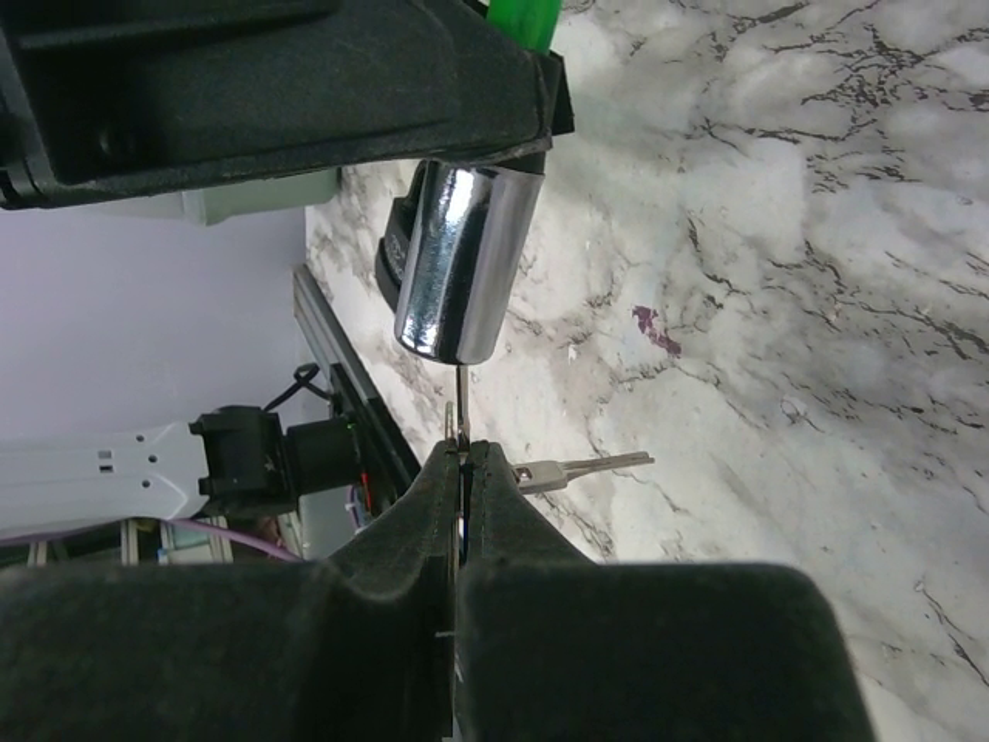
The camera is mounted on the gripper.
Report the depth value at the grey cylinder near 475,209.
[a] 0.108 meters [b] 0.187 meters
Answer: a
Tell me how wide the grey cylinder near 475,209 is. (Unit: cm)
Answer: 2.1 centimeters.
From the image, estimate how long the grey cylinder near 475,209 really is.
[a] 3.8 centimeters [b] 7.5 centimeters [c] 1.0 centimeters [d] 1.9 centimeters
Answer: a
